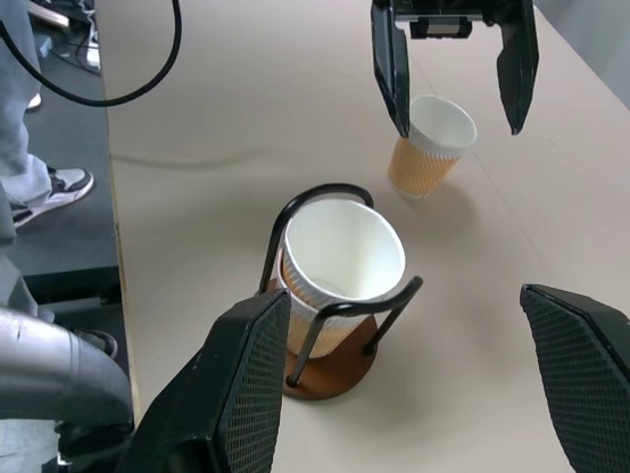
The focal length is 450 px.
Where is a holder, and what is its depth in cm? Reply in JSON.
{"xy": [324, 378], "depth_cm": 32.0}
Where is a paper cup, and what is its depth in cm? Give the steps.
Pixel: (345, 254)
Opposite edges: (284, 259), (401, 242)
Size in the image = sqrt((401 - 284)^2 + (259 - 242)^2) = 118 px
Actual size ≈ 7.2 cm
Distance = focal length * actual size / size in the image = 450 * 7.2 / 118 = 27.5 cm
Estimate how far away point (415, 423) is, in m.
0.327
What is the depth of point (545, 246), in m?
0.484
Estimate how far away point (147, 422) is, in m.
0.062
